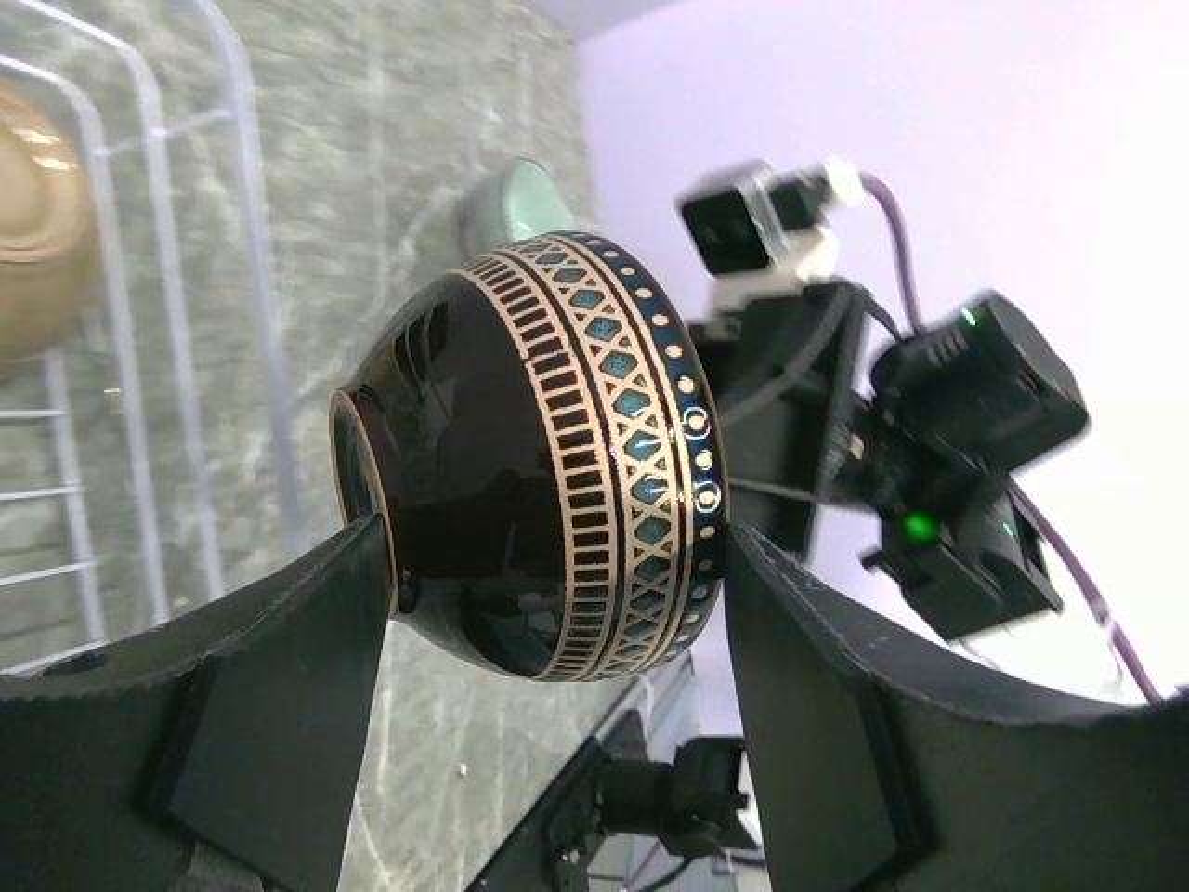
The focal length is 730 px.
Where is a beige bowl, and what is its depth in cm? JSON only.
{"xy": [47, 212], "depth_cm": 22.2}
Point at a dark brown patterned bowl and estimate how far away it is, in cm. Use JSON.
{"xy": [522, 426], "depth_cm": 13.5}
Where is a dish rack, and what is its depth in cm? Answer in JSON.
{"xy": [108, 326], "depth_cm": 31.4}
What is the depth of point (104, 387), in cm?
30.9
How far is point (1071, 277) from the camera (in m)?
0.688
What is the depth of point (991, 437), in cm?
30.2
